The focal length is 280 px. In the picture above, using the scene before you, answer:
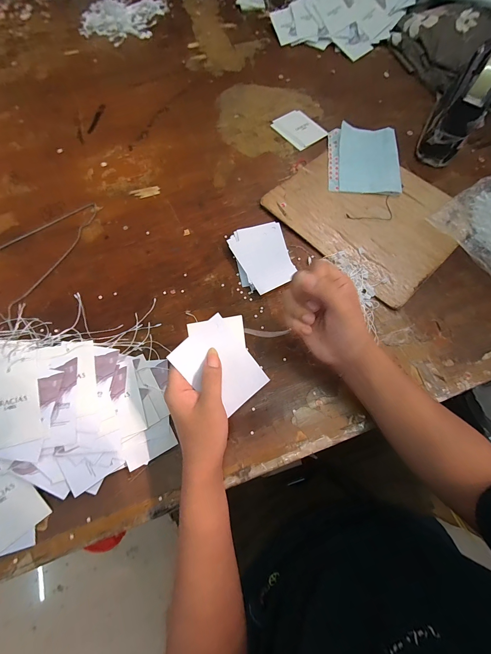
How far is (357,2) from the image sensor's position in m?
0.622

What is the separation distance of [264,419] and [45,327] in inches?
13.28

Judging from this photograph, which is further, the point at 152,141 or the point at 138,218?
the point at 152,141

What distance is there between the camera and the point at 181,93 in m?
0.583

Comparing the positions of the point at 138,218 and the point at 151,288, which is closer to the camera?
the point at 151,288

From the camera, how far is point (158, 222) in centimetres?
46.8

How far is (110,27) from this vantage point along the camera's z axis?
2.135ft

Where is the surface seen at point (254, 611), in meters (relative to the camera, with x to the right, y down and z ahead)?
(0.012, 0.365, 0.356)

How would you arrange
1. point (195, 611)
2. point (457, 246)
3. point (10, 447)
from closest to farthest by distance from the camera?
point (195, 611), point (10, 447), point (457, 246)

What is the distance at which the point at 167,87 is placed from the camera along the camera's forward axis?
0.590m

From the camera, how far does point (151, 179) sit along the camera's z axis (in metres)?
0.500

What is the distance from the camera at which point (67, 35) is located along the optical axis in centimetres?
64.4

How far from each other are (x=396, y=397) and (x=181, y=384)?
0.228 meters

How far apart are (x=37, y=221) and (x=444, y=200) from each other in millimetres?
693

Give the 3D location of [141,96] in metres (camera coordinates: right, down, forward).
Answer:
(-0.216, -0.481, 0.579)

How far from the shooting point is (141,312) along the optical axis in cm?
41.2

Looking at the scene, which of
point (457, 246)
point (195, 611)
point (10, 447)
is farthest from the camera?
point (457, 246)

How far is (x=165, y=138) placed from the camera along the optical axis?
1.764 feet

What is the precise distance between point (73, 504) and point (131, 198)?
461 millimetres

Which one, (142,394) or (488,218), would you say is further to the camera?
(488,218)

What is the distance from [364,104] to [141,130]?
1.516 feet

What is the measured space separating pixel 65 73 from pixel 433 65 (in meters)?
0.790

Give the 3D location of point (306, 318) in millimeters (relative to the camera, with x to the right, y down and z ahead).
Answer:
(64, -9, 289)
